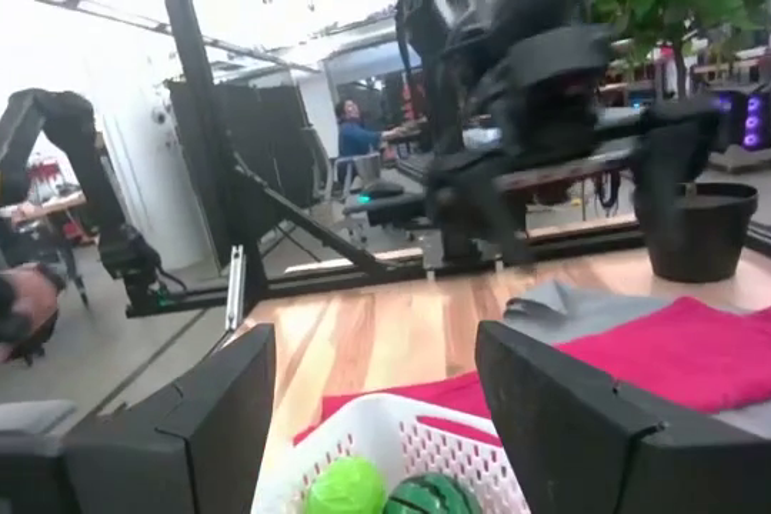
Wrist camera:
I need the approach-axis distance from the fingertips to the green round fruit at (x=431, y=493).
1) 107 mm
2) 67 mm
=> 1
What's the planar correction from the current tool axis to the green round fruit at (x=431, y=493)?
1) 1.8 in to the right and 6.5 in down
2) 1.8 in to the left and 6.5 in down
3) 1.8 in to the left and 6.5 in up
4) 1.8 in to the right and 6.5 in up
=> 1
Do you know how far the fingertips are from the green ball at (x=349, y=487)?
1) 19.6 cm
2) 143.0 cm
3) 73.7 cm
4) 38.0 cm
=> 1
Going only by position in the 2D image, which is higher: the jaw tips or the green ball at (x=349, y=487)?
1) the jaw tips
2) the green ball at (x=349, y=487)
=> 1
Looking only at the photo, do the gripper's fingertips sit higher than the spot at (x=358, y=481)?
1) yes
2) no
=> 1
